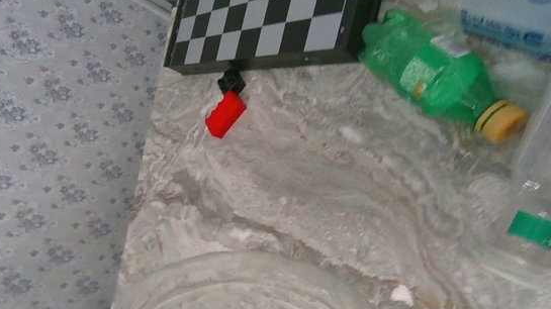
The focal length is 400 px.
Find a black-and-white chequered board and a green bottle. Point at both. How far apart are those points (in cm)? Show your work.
Black-and-white chequered board: pixel (249, 14), depth ≈ 53.2 cm
Green bottle: pixel (435, 72), depth ≈ 32.3 cm
Gap across the image ≈ 20.6 cm
Depth gap = 53.2 - 32.3 = 20.9 cm
Straight-line distance = √(gap across the image² + depth gap²) = √(20.6² + 20.9²) = 29.3 cm
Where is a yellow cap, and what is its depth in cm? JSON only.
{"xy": [502, 120], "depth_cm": 29.8}
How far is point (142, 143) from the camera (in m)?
0.816
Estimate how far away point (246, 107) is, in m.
0.568
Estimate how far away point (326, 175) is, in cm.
45.5
